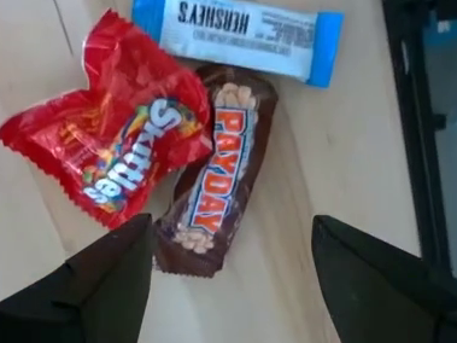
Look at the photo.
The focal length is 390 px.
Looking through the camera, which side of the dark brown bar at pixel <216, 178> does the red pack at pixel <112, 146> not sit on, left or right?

right

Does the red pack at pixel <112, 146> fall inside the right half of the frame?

no

